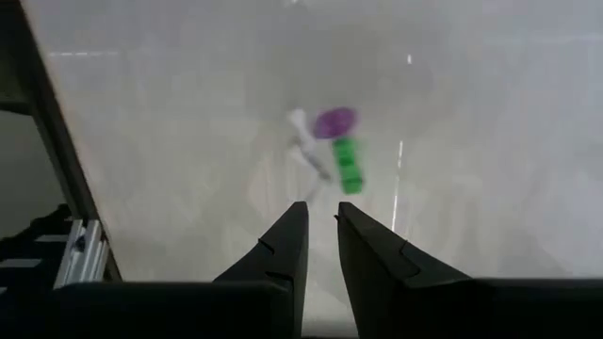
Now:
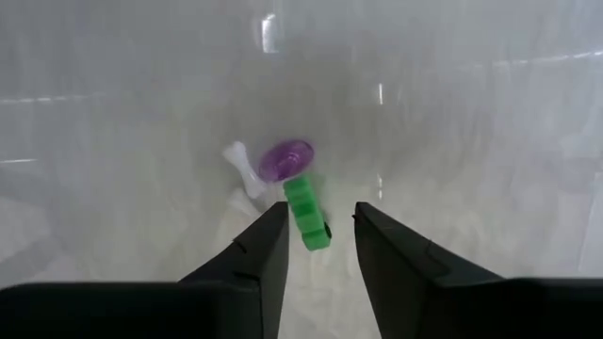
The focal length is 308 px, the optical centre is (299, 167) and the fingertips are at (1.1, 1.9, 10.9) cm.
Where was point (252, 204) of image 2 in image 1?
[306, 156]
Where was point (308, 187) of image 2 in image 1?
[350, 146]
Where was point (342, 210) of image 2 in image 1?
[375, 161]
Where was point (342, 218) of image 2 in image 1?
[375, 168]
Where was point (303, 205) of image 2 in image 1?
[345, 159]
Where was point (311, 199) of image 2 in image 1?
[351, 154]
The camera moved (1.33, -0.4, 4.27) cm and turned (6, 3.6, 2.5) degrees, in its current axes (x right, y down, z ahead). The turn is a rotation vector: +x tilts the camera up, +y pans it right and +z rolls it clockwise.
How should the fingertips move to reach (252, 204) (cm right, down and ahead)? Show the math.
Same point in image 1: (306, 156)
Lens distortion: small
With the camera's turn undone = (306, 156) rotated by (-6, -3.6, -2.5) degrees = (287, 188)
Shift in x = 287 − 252 = 35 px
Pixels from centre = 287 − 299 = -12 px
Depth = (focal length × move right − pixels from centre × move ahead) ÷ shift = (308 × 1.33 − (-12) × 4.27) ÷ 35 = (409.64 − (-51.24)) ÷ 35 = 460.88 ÷ 35 = 13.2 cm
Right of the camera = (x − centre x) × depth ÷ focal length = (252 − 299) × 13.2 ÷ 308 = -2.0 cm
Down from the camera = (y − centre y) × depth ÷ focal length = (204 − 167) × 13.2 ÷ 308 = 1.6 cm
Offset = (right, down, depth) − fingertips = (-2.0, 1.6, 13.2) − (1.1, 1.9, 10.9) = (-3.1, -0.3, 2.3) cm
Is that point where the fingertips would close? no
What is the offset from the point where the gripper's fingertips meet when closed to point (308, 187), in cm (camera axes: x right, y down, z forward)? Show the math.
Same point in image 1: (350, 146)
Lens distortion: small
With the camera's turn undone = (350, 146) rotated by (-6, -3.6, -2.5) degrees = (330, 177)
Shift in x = 330 − 308 = 22 px
Pixels from centre = 330 − 299 = 31 px
Depth = (focal length × move right − pixels from centre × move ahead) ÷ shift = (308 × 1.33 − 31 × 4.27) ÷ 22 = (409.64 − 132.37) ÷ 22 = 277.27 ÷ 22 = 12.6 cm
Right of the camera = (x − centre x) × depth ÷ focal length = (308 − 299) × 12.6 ÷ 308 = 0.4 cm
Down from the camera = (y − centre y) × depth ÷ focal length = (187 − 167) × 12.6 ÷ 308 = 0.8 cm
Offset = (right, down, depth) − fingertips = (0.4, 0.8, 12.6) − (1.1, 1.9, 10.9) = (-0.7, -1.1, 1.7) cm
Is that point where the fingertips would close? no
